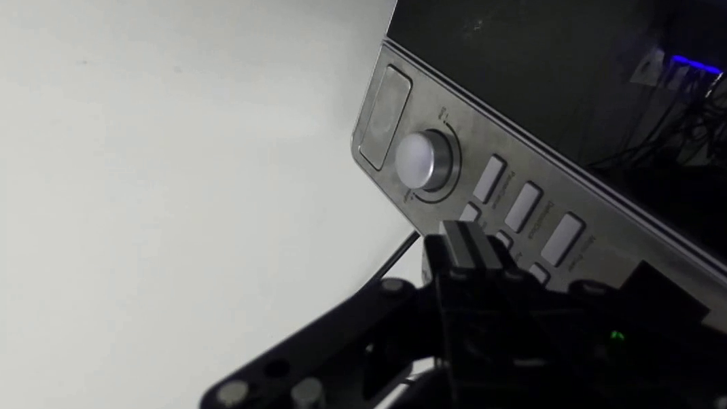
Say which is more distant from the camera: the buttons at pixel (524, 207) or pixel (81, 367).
pixel (81, 367)
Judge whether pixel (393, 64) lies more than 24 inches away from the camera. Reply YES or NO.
NO
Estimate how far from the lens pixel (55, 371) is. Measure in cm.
around 32.0 centimetres
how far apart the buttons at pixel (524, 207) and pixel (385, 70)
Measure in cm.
around 12.1 centimetres
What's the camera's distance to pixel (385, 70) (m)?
around 0.272 metres
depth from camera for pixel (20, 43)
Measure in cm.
around 20.0 centimetres
